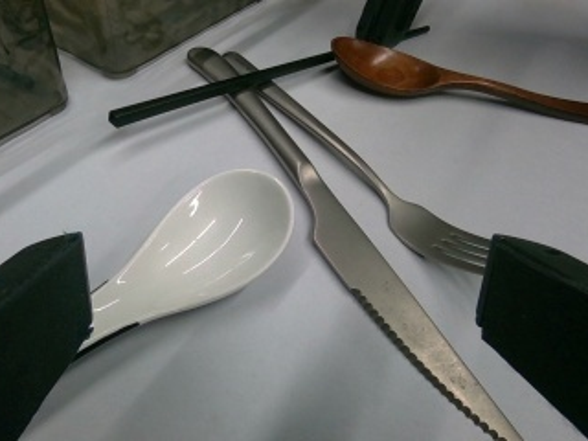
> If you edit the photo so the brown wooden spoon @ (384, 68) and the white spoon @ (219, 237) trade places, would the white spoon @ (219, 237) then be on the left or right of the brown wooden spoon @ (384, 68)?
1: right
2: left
1
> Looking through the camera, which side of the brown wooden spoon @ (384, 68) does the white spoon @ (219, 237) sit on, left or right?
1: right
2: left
2
